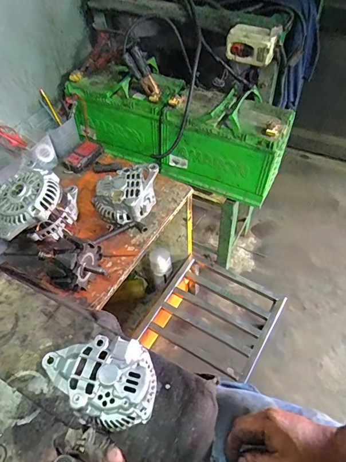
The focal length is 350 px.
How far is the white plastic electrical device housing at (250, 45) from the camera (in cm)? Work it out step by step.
Edge pixels: (226, 36), (280, 36)
True size ≈ 12.0 cm
Size in pixels = 280 − 226 = 54 px
Distance from the camera = focal length × true size / size in pixels = 350 × 12.0 / 54 = 77.8 cm
